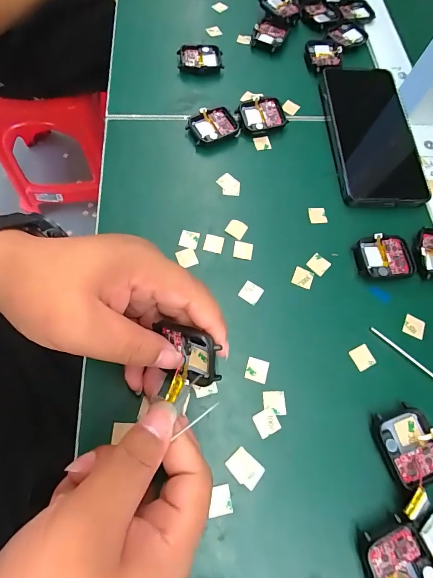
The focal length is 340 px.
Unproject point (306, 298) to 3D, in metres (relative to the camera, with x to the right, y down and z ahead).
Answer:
(0.072, 0.006, 0.272)

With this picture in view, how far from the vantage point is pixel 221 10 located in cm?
37.2

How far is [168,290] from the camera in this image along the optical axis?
0.19m

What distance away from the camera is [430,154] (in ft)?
1.06

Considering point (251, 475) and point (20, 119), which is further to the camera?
point (20, 119)

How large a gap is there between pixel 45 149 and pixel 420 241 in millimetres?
1217

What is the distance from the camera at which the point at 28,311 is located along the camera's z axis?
0.18m

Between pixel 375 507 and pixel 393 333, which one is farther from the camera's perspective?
pixel 393 333

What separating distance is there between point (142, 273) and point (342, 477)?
0.19m

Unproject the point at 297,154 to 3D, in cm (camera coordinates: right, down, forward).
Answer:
(7.9, -13.3, 31.6)

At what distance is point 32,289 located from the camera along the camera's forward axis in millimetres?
184

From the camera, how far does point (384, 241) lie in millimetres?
283

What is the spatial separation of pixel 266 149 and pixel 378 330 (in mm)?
189

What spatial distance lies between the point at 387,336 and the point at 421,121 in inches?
9.03

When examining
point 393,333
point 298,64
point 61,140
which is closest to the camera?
point 393,333

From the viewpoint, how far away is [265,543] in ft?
0.74

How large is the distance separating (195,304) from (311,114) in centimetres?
26.1

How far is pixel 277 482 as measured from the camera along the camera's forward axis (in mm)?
234

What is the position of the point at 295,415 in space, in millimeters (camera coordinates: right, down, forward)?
(55, 86, 246)

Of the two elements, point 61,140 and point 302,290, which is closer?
point 302,290

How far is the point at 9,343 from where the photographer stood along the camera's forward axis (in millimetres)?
337

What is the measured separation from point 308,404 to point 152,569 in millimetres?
138

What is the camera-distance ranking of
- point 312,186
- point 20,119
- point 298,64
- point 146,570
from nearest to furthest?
point 146,570
point 312,186
point 298,64
point 20,119
